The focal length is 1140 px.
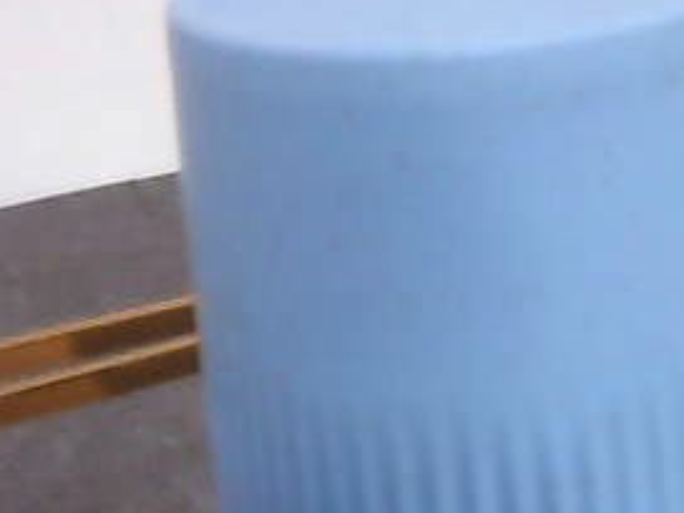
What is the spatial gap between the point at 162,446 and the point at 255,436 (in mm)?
340

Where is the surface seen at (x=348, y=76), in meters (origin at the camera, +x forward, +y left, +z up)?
(0.092, -0.001, 0.014)

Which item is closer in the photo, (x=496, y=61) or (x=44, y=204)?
(x=496, y=61)

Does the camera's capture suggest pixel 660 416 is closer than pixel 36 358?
Yes

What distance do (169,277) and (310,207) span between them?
0.46 m

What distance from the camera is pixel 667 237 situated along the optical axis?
0.10 meters

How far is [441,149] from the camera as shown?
91mm

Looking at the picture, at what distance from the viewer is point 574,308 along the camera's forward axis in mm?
94

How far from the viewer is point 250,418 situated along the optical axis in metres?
0.11

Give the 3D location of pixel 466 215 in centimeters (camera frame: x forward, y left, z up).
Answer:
(9.2, -1.0, 0.3)

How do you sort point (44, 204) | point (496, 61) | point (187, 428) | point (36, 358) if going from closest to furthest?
point (496, 61) → point (36, 358) → point (187, 428) → point (44, 204)

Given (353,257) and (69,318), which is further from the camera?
(69,318)

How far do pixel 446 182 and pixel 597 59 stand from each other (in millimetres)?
15

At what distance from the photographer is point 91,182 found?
625 millimetres

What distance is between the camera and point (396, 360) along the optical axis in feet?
0.32

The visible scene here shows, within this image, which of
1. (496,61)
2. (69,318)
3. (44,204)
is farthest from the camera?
(44,204)

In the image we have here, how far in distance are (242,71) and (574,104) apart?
0.03 meters

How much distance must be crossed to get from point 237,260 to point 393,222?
0.02m

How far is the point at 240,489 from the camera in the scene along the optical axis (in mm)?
115

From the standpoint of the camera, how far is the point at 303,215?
0.320 ft

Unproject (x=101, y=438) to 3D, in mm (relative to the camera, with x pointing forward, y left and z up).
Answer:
(446, 89, -69)

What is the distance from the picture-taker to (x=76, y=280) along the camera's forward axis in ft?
1.80
